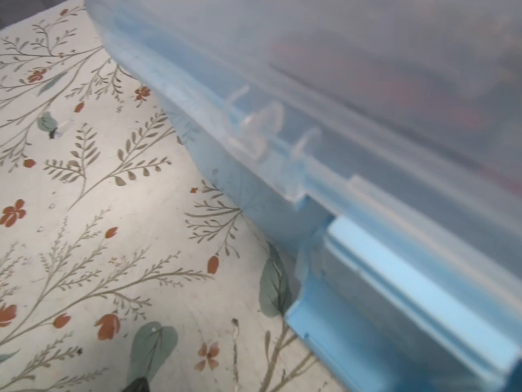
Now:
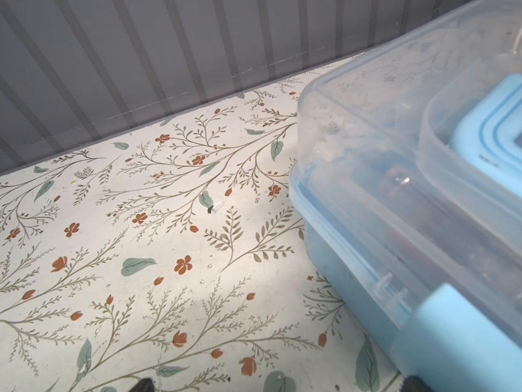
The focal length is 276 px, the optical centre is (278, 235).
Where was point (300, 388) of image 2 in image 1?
[183, 337]
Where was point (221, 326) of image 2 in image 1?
[68, 283]
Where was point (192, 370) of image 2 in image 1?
[23, 354]
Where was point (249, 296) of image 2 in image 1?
[109, 232]
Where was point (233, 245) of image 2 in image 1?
[86, 171]
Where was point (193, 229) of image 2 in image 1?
[28, 164]
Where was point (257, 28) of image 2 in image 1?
out of view
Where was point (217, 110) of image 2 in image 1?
[64, 11]
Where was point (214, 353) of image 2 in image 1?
[57, 322]
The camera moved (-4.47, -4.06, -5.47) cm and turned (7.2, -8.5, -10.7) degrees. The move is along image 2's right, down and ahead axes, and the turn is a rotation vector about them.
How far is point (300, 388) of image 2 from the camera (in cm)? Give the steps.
Match in image 1: (183, 337)
Lens distortion: small, but non-square pixels can throw off triangulation
Estimated depth ≈ 17.1 cm
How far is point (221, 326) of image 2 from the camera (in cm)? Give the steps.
Match in image 1: (68, 283)
Lens distortion: small, but non-square pixels can throw off triangulation
Estimated depth ≈ 20.2 cm
